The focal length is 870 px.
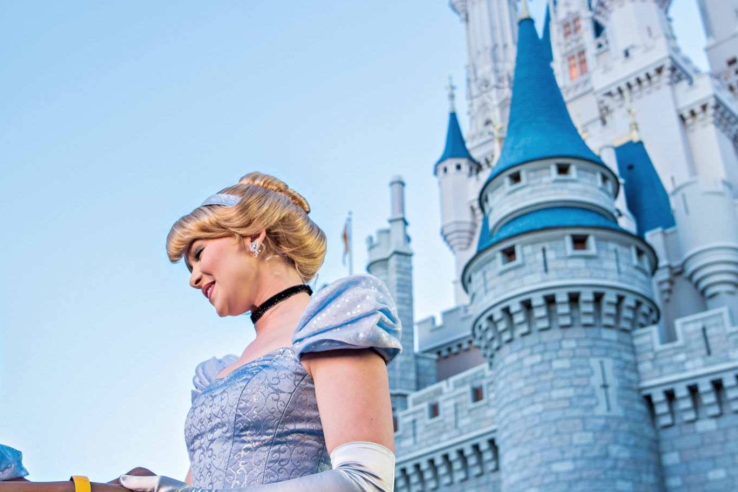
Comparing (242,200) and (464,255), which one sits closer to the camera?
(242,200)

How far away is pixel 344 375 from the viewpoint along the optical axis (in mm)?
1671

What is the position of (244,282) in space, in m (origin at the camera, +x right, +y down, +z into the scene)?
(-0.29, 0.08, 2.02)

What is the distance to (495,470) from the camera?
47.1 ft

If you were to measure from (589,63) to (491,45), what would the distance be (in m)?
5.57

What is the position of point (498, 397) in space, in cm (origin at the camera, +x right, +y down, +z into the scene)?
(195, 227, 1318)

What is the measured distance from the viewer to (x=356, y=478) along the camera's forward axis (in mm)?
1545

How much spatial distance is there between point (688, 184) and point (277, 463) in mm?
16357

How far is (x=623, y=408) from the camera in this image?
12.2 m

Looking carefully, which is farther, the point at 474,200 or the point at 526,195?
the point at 474,200

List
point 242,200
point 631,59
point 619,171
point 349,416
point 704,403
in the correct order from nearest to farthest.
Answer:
point 349,416 → point 242,200 → point 704,403 → point 619,171 → point 631,59

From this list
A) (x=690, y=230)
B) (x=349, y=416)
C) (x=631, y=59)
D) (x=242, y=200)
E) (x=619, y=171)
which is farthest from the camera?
(x=631, y=59)

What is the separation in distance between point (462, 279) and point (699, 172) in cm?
1066

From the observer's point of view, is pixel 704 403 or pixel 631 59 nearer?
pixel 704 403

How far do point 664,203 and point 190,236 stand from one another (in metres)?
17.8

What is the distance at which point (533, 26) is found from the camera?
1578 centimetres

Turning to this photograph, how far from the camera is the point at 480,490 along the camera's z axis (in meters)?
14.6

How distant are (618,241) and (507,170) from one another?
2.08m

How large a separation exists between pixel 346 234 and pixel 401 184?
7.27ft

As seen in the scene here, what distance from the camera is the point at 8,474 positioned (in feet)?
6.71

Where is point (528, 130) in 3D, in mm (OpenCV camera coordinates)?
(2668, -1944, 14443)

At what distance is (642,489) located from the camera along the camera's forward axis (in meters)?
11.8

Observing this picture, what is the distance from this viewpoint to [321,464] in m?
1.78
